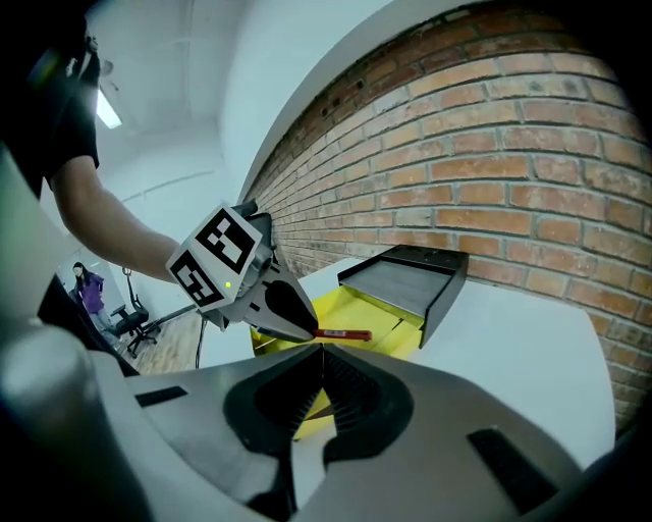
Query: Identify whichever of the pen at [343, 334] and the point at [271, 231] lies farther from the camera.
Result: point at [271, 231]
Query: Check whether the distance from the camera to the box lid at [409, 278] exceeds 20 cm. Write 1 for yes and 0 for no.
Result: 1
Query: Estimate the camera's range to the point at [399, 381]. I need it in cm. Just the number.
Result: 4.9
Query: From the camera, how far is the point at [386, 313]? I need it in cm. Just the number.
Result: 28.1
